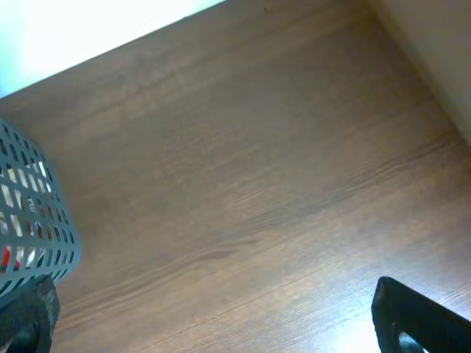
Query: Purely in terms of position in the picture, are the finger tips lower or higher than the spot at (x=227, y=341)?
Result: higher
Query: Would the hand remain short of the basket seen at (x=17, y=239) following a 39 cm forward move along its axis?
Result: nope
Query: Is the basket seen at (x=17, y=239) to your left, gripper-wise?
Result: yep
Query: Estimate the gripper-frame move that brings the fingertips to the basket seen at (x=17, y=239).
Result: 18.3 cm to the left, 10.3 cm down, 16.6 cm forward
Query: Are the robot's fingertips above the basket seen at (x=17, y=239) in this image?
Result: nope
